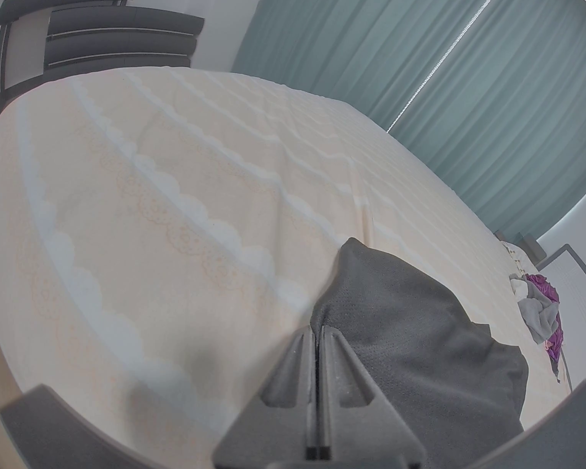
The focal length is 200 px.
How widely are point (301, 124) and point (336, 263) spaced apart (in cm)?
27.6

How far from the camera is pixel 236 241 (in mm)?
119

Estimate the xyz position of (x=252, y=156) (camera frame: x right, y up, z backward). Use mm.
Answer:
(-40, 75, -185)

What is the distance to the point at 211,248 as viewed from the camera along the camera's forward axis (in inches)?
4.32

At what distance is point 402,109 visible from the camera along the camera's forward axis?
1.146 m

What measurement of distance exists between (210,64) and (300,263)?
2.184m

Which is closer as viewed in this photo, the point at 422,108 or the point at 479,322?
the point at 479,322

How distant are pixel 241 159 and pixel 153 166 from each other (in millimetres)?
75

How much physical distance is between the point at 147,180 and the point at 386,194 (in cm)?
30.9

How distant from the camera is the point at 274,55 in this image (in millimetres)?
1367

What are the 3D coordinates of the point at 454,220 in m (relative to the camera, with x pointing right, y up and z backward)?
(0.455, 0.037, -0.453)

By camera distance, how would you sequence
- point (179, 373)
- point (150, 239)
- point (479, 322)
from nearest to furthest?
point (179, 373)
point (150, 239)
point (479, 322)

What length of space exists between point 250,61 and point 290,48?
450mm

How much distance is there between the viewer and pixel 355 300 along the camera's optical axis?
12.3cm

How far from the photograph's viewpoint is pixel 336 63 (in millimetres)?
1188

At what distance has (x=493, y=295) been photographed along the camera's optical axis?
28.0 centimetres

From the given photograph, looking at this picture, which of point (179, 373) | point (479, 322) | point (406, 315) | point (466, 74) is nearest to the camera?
point (179, 373)

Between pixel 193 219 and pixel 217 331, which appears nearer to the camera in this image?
pixel 217 331

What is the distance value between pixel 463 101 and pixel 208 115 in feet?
5.354

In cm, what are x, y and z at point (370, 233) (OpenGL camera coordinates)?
(7.9, 0.1, -19.1)

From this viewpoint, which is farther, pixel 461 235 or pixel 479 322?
pixel 461 235

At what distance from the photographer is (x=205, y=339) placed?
0.264ft

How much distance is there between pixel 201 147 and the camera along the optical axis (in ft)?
0.526
